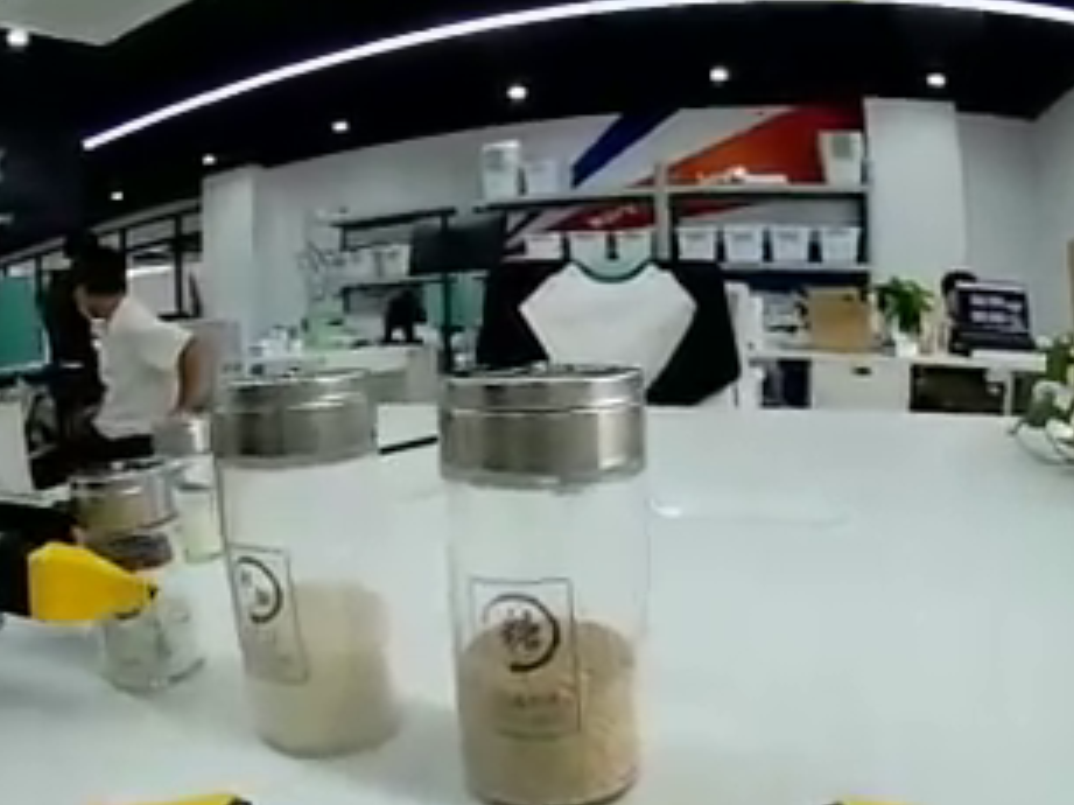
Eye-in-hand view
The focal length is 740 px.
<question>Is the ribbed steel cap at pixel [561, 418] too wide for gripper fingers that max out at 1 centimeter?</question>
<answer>Yes.</answer>
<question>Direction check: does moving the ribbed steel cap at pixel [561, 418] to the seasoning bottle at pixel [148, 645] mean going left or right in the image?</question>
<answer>Left.</answer>
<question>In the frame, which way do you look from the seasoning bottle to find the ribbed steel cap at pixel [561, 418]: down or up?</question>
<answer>Up.</answer>
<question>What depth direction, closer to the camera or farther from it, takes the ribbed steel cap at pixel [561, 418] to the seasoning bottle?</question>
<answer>Farther.</answer>
